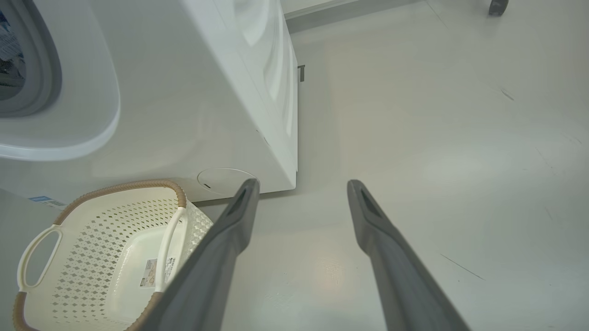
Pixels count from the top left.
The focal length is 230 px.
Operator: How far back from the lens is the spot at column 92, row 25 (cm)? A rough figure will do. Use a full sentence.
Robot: The spot at column 92, row 25 appears at a camera distance of 21 cm.
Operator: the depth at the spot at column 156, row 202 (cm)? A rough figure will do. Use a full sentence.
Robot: Measured from the camera, the spot at column 156, row 202 is 44 cm away.
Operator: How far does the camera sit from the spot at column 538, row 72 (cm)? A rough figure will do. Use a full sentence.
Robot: The estimated depth of the spot at column 538, row 72 from the camera is 48 cm.
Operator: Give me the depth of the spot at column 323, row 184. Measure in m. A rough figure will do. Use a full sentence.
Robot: The estimated depth of the spot at column 323, row 184 from the camera is 0.48 m.
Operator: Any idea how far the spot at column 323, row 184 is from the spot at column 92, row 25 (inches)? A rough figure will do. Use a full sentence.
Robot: The real-world distance between the spot at column 323, row 184 and the spot at column 92, row 25 is approximately 16 in.
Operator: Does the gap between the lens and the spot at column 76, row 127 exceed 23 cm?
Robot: Yes.
